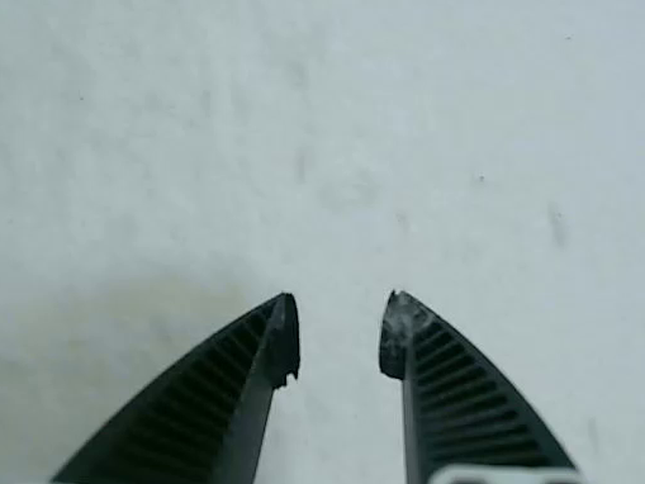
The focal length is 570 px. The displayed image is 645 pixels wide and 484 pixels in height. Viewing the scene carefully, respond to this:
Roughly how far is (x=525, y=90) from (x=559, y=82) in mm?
17

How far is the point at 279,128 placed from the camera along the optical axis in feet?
0.632

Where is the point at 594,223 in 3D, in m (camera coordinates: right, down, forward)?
(0.102, -0.007, 0.212)

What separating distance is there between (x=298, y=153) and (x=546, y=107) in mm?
102

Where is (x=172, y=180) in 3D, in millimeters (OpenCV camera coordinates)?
(-47, -19, 181)

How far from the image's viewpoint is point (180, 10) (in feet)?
0.619

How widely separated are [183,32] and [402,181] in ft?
0.285

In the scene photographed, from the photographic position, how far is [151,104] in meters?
0.184

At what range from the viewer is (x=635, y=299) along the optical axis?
21.1 cm

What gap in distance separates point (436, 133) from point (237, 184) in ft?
0.245

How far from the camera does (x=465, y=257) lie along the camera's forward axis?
0.643ft

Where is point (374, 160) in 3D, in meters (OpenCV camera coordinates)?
(0.018, -0.028, 0.198)

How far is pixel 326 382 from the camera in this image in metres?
0.176

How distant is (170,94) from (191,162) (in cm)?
2.3

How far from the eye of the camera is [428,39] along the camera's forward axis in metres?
0.214

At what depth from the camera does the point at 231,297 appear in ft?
0.569

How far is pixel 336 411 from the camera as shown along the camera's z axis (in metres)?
0.174

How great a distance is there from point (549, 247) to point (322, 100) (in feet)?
0.317
